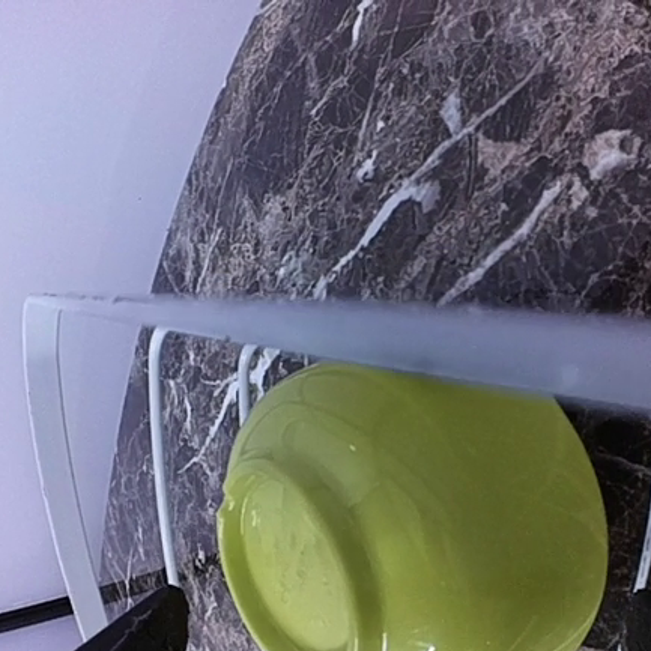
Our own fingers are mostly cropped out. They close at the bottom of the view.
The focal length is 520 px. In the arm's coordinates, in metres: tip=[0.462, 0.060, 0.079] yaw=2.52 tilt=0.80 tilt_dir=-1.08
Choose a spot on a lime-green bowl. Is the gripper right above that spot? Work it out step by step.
Lime-green bowl: pixel (412, 534)
Going straight down, the gripper lands at: (406, 623)
Gap right in the image ≈ 0.001 m
Gap up in the image ≈ 0.021 m
Image right, in the arm's axes = (cos(yaw), sin(yaw)) = (cos(2.52), sin(2.52)) = (-0.813, 0.582)
Image up, in the arm's axes = (-sin(yaw), cos(yaw)) = (-0.582, -0.813)
Move = gap right × image right + gap up × image up = 0.001 × (-0.813, 0.582) + 0.021 × (-0.582, -0.813) = (-0.013, -0.016) m
Goal = tip + move = (0.462, 0.060) + (-0.013, -0.016) = (0.449, 0.044) m
Distance to move = √((-0.013)² + (-0.016)²) = 0.021 m
Lined up (within 0.02 m)? 0.021 ≥ 0.02, so no
